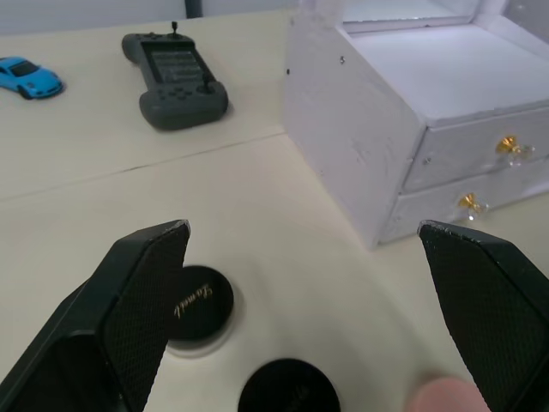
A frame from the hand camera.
How far from the camera would you say the surface at (310,62) is?
1) 18 centimetres
2) 28 centimetres
2) 28 centimetres
Is the surface at (113,328) less than 3 centimetres out from the lens?
1) Yes
2) No
2) No
how far between the surface at (443,224) and the surface at (155,320)
1) 4 centimetres
2) 8 centimetres
3) 1 centimetre
4) 2 centimetres
2) 8 centimetres
What's the depth of the surface at (498,130) in this frame?
1) 22 centimetres
2) 46 centimetres
3) 100 centimetres
4) 10 centimetres
1) 22 centimetres
Could you work out the distance between the surface at (56,192) and the surface at (310,62)?
1) 25 centimetres
2) 16 centimetres
1) 25 centimetres
How far is the surface at (446,240) from me, looking through this camera?
1) 13 centimetres
2) 9 centimetres
2) 9 centimetres
What depth does the camera see the surface at (56,192) at?
1) 30 centimetres
2) 56 centimetres
3) 106 centimetres
1) 30 centimetres
